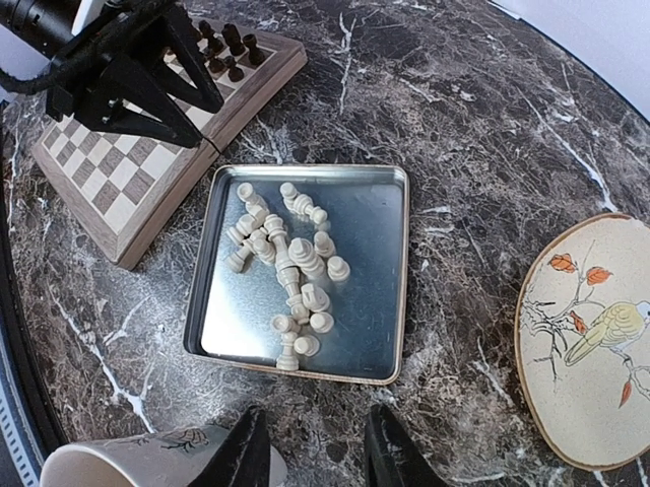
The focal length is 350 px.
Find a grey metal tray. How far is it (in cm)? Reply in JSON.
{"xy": [364, 198], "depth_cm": 28.1}
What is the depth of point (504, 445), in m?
0.202
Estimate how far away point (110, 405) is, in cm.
26.2
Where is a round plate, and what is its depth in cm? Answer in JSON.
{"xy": [583, 306], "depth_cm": 21.2}
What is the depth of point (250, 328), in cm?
26.4
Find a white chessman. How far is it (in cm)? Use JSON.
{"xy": [303, 254], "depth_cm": 25.3}
